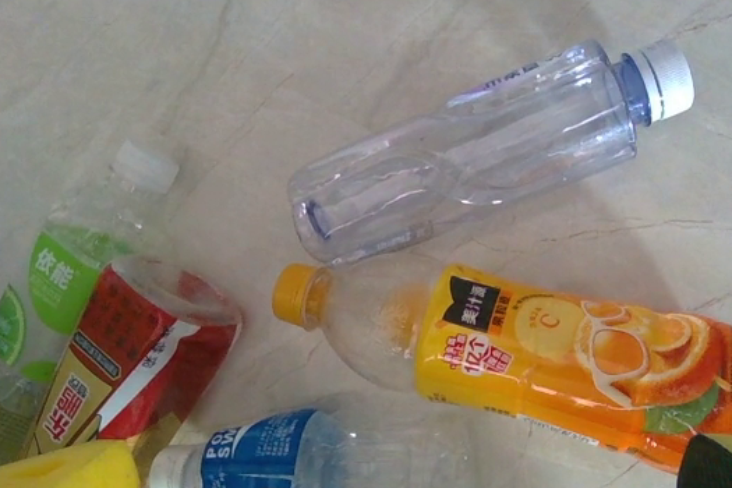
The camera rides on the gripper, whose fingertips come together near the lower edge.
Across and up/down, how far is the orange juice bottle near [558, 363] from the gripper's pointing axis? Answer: Move 59 mm right and 56 mm down.
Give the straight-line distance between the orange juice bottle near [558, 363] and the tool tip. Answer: Distance is 132 mm.
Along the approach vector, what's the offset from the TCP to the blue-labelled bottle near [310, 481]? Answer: Around 109 mm forward.
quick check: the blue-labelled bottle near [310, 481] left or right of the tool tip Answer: The answer is left.
